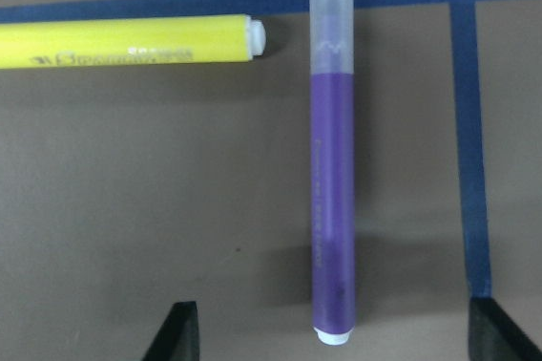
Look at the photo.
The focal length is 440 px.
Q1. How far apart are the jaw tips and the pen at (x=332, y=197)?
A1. Approx. 0.041 m

